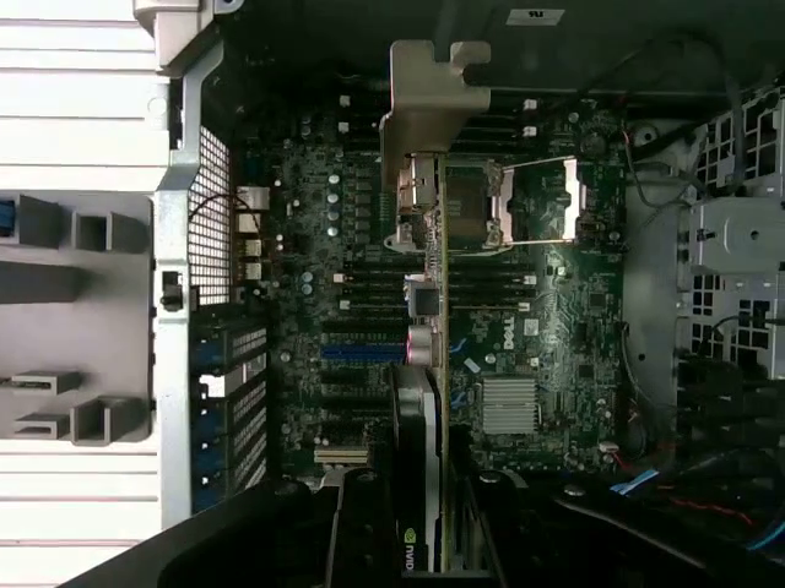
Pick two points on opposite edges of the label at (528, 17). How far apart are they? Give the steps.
Physical size ≈ 3.0 cm
Edge pixels: (508, 17), (561, 17)
Size in pixels = 561 - 508 = 53 px
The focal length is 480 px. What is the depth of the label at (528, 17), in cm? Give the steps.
Depth = focal length · physical size / size in pixels = 480 · 3.0 / 53 = 27.2 cm
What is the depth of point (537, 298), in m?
0.390
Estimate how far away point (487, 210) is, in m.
0.384
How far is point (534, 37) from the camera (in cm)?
30.1
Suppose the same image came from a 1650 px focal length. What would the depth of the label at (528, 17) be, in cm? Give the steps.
Depth = focal length · physical size / size in pixels = 1650 · 3.0 / 53 = 93.4 cm
